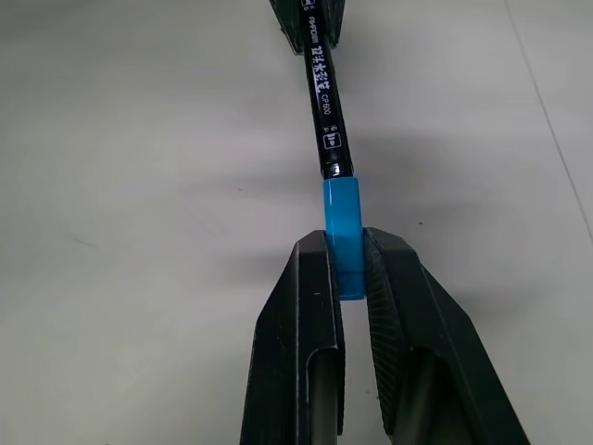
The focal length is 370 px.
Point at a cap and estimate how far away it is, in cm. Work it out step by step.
Location: (342, 223)
Opposite edges: (340, 178), (350, 299)
Span in the image = sqrt((350 - 340)^2 + (299 - 178)^2) = 121 px
True span: about 3.3 cm
Depth = focal length * true span / span in the image = 370 * 3.3 / 121 = 10.1 cm
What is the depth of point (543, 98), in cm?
23.5
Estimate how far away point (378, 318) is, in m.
0.078
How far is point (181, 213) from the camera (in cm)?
16.9
